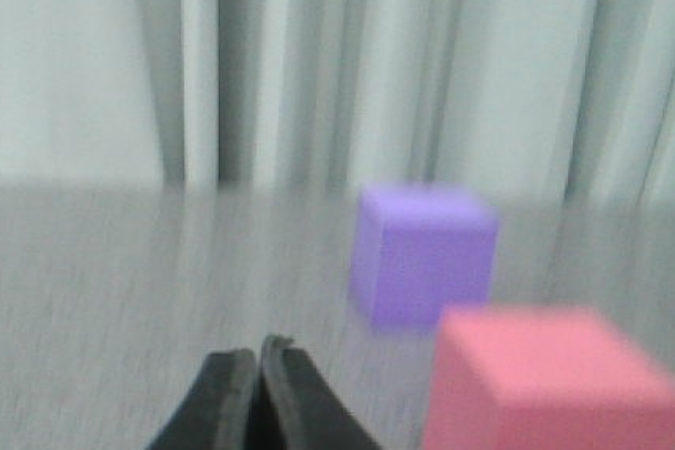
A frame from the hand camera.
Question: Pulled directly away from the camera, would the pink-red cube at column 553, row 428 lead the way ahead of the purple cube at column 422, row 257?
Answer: No

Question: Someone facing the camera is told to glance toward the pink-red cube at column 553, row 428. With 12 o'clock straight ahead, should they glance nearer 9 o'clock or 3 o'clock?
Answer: 9 o'clock

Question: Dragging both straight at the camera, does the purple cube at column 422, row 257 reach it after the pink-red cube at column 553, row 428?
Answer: Yes

